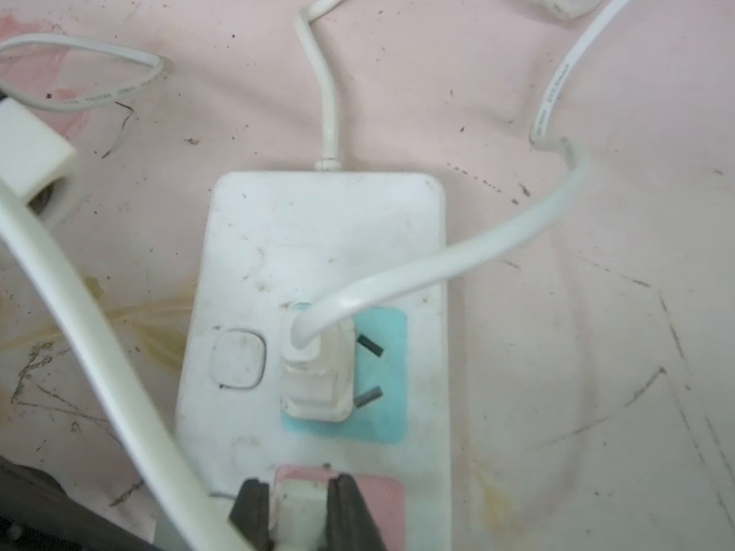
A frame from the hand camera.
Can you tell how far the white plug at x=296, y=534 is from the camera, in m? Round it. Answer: 0.08
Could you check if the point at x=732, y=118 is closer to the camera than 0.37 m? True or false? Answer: true
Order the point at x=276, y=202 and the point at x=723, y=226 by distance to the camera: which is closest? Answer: point at x=276, y=202
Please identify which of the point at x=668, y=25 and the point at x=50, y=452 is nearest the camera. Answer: point at x=50, y=452
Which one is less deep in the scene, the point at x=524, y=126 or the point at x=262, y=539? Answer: point at x=262, y=539
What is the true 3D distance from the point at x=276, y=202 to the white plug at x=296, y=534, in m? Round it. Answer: 0.10
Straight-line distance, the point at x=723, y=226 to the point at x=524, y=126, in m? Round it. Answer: 0.07
